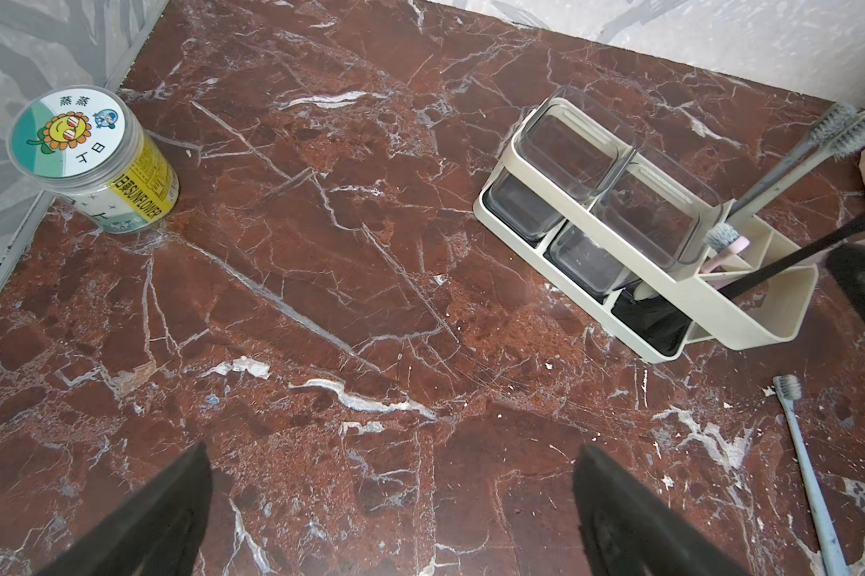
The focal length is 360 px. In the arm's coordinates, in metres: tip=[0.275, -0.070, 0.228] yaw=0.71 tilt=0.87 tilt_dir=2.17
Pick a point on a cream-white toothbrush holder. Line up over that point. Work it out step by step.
Cream-white toothbrush holder: pixel (750, 322)
Where the gripper would land: (356, 434)
Gap right in the image ≈ 0.257 m
Gap up in the image ≈ 0.067 m
Image right, in the arm's axes = (cos(yaw), sin(yaw)) = (cos(0.71), sin(0.71)) = (0.758, 0.652)
Image up, in the arm's axes = (-sin(yaw), cos(yaw)) = (-0.652, 0.758)
Move = gap right · image right + gap up · image up = 0.257 · (0.758, 0.652) + 0.067 · (-0.652, 0.758) = (0.151, 0.218) m
Target = tip + move = (0.275, -0.070) + (0.151, 0.218) = (0.426, 0.148) m
Length of the move = √(0.151² + 0.218²) = 0.265 m
Lined up before the move (within 0.02 m)? 0.265 ≥ 0.02, so no
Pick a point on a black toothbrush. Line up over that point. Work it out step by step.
Black toothbrush: pixel (783, 263)
Where the gripper would land: (356, 434)
Gap right in the image ≈ 0.289 m
Gap up in the image ≈ 0.104 m
Image right, in the arm's axes = (cos(yaw), sin(yaw)) = (cos(0.71), sin(0.71)) = (0.758, 0.652)
Image up, in the arm's axes = (-sin(yaw), cos(yaw)) = (-0.652, 0.758)
Move = gap right · image right + gap up · image up = 0.289 · (0.758, 0.652) + 0.104 · (-0.652, 0.758) = (0.151, 0.267) m
Target = tip + move = (0.275, -0.070) + (0.151, 0.267) = (0.426, 0.197) m
Length of the move = √(0.151² + 0.267²) = 0.307 m
Lined up before the move (within 0.02 m)? 0.307 ≥ 0.02, so no
